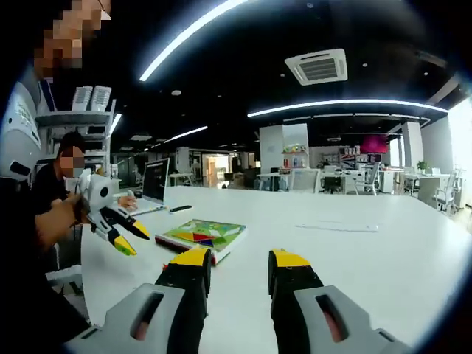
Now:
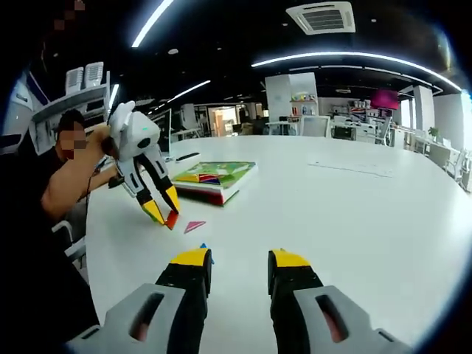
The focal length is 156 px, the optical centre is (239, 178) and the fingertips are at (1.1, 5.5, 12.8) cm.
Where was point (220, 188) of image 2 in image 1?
[213, 251]
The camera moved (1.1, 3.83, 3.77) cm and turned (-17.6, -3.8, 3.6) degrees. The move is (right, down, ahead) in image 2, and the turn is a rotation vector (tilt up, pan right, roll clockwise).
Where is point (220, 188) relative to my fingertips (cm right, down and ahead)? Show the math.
In image 1: (213, 251)
Lens distortion: too large to triangulate
Depth ≈ 29.2 cm
Right of the camera ≈ -3.4 cm
Down from the camera ≈ 1.8 cm
Offset = (right, down, depth) − fingertips = (-3.4, 1.8, 29.2) − (1.1, 5.5, 12.8) = (-4.5, -3.7, 16.4) cm
Between the fingers? no
